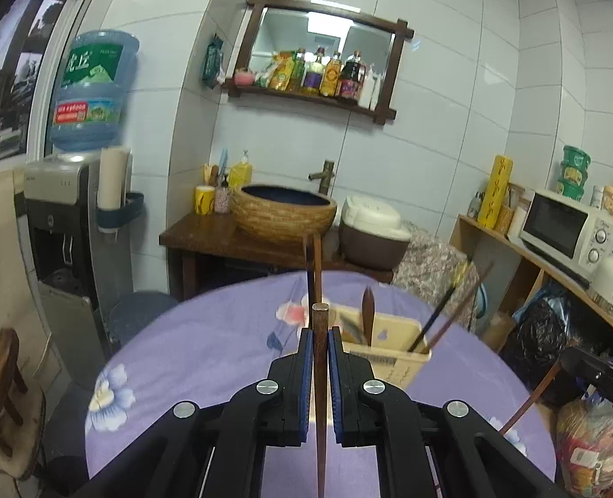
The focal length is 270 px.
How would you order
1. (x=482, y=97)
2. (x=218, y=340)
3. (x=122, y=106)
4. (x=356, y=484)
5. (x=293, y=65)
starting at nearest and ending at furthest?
(x=356, y=484)
(x=218, y=340)
(x=122, y=106)
(x=293, y=65)
(x=482, y=97)

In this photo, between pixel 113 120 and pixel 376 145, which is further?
pixel 376 145

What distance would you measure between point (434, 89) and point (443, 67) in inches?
5.72

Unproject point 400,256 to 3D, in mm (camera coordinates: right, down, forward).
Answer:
(304, 21, 837)

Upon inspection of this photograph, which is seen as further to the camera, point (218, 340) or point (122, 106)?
point (122, 106)

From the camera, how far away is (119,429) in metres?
0.217

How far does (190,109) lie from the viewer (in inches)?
31.46

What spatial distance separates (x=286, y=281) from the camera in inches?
24.63

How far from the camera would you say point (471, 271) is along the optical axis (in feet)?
2.871

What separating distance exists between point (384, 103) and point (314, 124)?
32.6 cm

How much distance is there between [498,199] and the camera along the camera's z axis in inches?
39.78

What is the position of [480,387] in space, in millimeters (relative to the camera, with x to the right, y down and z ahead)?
(335, 263, 391)

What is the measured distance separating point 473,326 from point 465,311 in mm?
139

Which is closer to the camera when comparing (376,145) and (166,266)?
(166,266)

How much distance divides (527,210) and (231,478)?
130.7 centimetres

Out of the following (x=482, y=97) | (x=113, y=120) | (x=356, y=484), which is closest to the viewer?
(x=356, y=484)

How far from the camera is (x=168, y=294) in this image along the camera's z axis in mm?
926

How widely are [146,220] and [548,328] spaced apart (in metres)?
1.394

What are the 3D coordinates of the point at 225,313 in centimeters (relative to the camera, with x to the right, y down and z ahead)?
(-15.7, 12.1, 49.0)

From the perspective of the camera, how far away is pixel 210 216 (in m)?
1.045

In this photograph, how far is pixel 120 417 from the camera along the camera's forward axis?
9.18 inches

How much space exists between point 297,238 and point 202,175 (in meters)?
0.568

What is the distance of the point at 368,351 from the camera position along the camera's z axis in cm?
25.1
